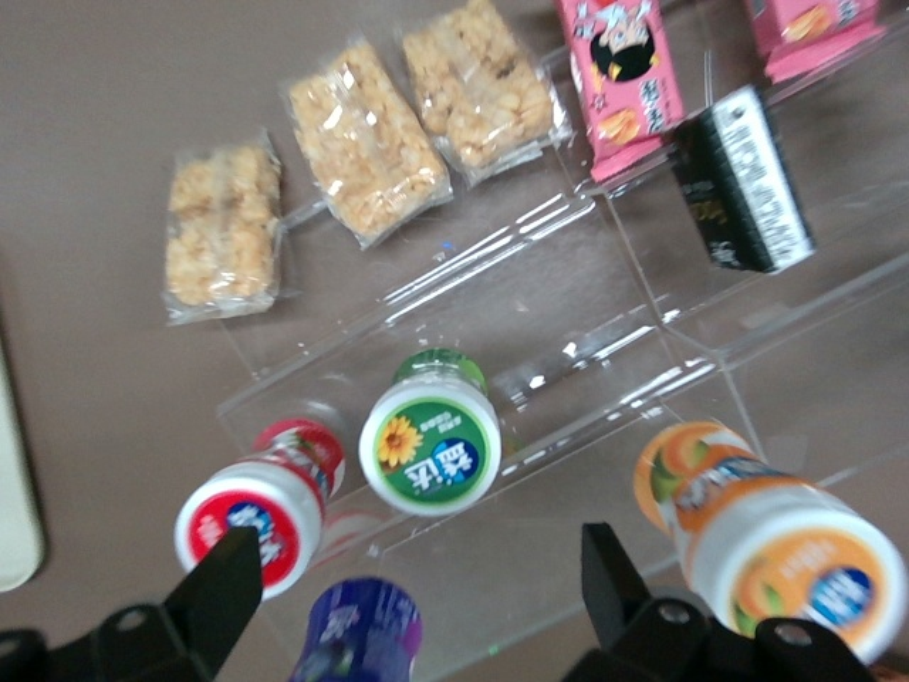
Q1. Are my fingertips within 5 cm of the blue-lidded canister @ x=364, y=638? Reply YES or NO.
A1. NO.

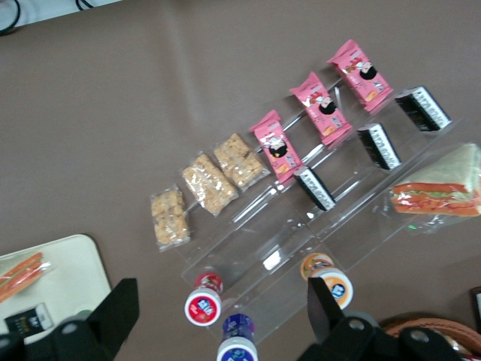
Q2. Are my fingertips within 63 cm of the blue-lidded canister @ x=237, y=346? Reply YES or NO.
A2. YES.

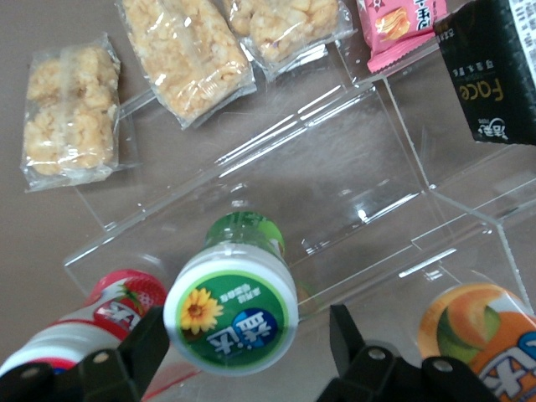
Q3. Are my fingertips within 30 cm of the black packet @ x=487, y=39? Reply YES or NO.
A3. YES.

